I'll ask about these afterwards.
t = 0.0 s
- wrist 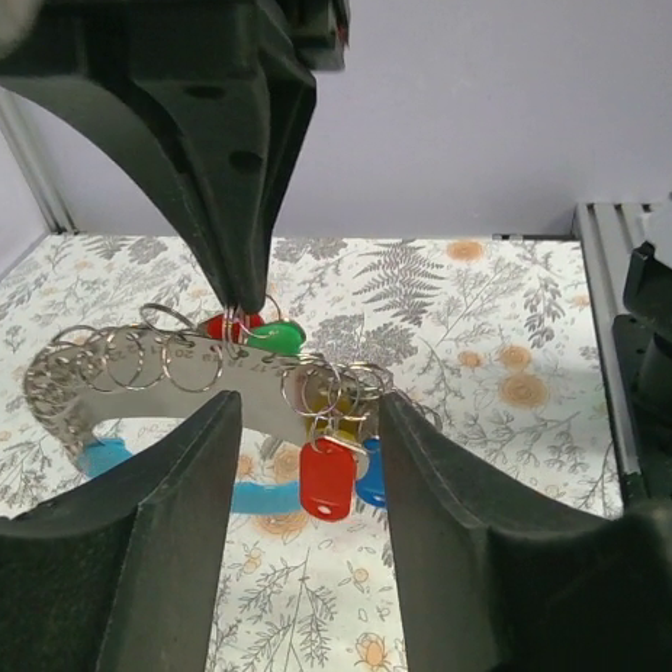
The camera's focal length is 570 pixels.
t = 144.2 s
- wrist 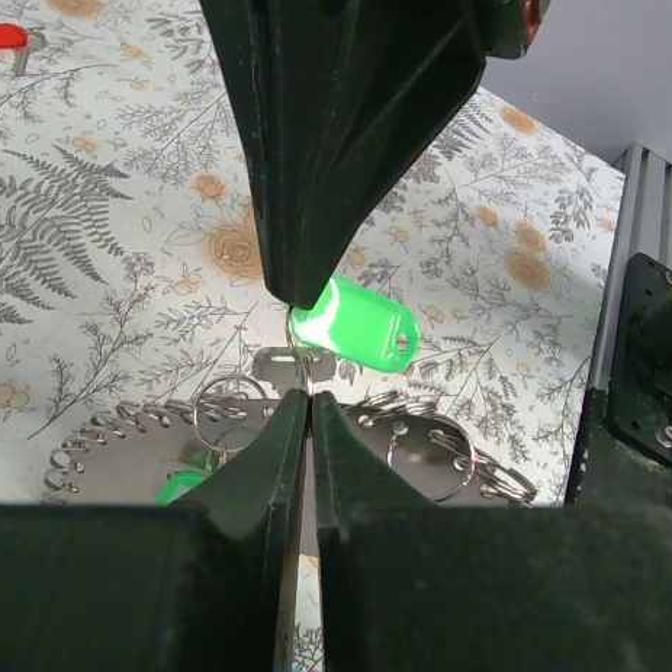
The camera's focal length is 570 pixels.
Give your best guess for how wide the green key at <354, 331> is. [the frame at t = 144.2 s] around 2.2 cm
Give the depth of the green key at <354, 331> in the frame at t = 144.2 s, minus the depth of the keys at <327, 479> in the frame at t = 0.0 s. -5.5 cm
